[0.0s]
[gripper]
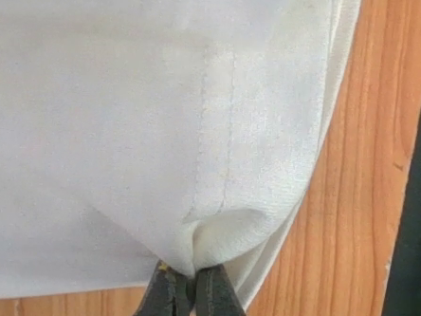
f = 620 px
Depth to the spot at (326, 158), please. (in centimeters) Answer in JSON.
{"answer_cm": 18}

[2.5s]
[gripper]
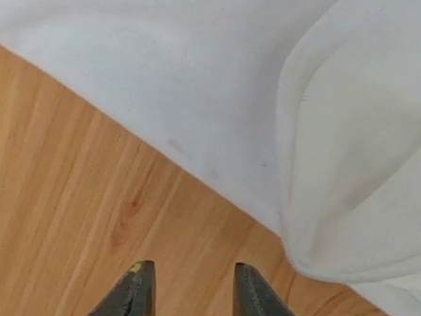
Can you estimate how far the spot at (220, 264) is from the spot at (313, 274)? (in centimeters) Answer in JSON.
{"answer_cm": 6}

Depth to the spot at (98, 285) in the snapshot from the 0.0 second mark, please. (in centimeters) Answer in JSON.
{"answer_cm": 17}

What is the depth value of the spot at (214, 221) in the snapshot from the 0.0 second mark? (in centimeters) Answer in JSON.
{"answer_cm": 15}

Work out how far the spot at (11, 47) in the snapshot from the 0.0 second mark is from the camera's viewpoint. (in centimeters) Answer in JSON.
{"answer_cm": 15}

